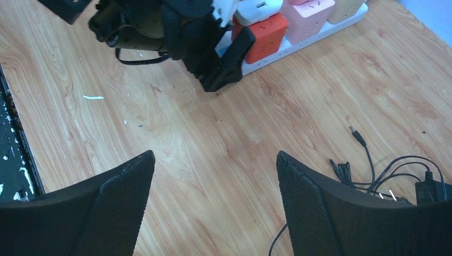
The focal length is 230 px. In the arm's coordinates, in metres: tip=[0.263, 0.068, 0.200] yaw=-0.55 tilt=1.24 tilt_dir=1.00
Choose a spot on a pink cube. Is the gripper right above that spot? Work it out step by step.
Pink cube: pixel (306, 15)
Going straight down, the gripper lands at: (211, 189)
Gap right in the image ~ 0.128 m
Gap up in the image ~ 0.227 m
Image right, in the arm's axes = (cos(yaw), sin(yaw)) = (cos(-0.55), sin(-0.55)) = (0.853, -0.523)
Image up, in the arm's axes = (-sin(yaw), cos(yaw)) = (0.523, 0.853)
Move = gap right * image right + gap up * image up = 0.128 * (0.853, -0.523) + 0.227 * (0.523, 0.853) = (0.228, 0.127) m
Target = tip + move = (0.263, 0.068) + (0.228, 0.127) = (0.491, 0.195) m
Length of the move = sqrt(0.228**2 + 0.127**2) = 0.261 m
Lined up (within 0.02 m)? 0.261 >= 0.02, so no
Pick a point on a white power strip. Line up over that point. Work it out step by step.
White power strip: pixel (330, 29)
Going straight down, the gripper lands at: (211, 189)
Gap right in the image ~ 0.199 m
Gap up in the image ~ 0.268 m
Image right, in the arm's axes = (cos(yaw), sin(yaw)) = (cos(-0.55), sin(-0.55)) = (0.853, -0.523)
Image up, in the arm's axes = (-sin(yaw), cos(yaw)) = (0.523, 0.853)
Move = gap right * image right + gap up * image up = 0.199 * (0.853, -0.523) + 0.268 * (0.523, 0.853) = (0.310, 0.125) m
Target = tip + move = (0.263, 0.068) + (0.310, 0.125) = (0.573, 0.193) m
Length of the move = sqrt(0.310**2 + 0.125**2) = 0.334 m
Lined up to begin with (within 0.02 m)? 0.334 >= 0.02, so no
